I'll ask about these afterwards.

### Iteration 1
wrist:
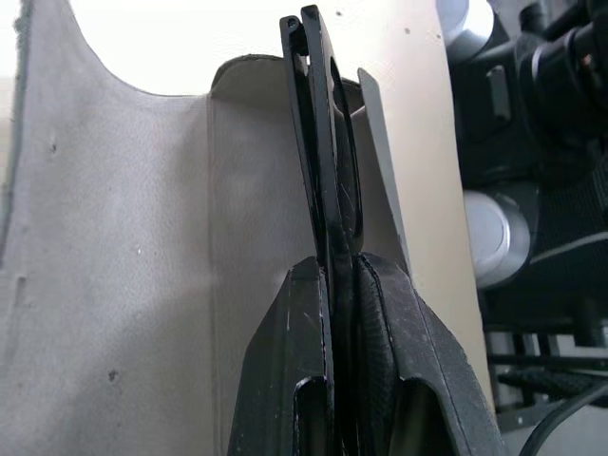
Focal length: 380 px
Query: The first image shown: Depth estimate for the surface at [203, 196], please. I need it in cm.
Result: 10.9 centimeters
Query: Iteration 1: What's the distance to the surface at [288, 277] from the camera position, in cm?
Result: 8.6 centimeters

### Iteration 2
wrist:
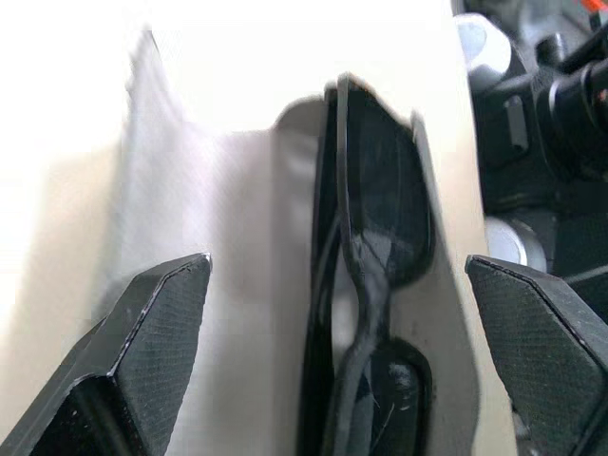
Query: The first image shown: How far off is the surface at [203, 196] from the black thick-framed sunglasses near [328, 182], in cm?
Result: 4.2 centimeters
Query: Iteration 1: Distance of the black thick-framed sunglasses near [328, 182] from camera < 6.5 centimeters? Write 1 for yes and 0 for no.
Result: 0
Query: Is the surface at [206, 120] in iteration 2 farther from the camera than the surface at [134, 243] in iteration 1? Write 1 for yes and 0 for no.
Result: 1
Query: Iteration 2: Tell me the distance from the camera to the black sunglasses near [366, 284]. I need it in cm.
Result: 8.8 centimeters
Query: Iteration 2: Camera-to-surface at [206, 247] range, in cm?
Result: 11.1 centimeters
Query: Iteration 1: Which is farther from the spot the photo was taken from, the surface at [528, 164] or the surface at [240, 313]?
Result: the surface at [528, 164]
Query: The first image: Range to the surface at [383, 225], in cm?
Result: 11.8 centimeters
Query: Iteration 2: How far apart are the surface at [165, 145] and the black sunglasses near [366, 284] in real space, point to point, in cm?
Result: 7.3 centimeters
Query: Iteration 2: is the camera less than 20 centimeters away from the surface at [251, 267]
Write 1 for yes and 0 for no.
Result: 1
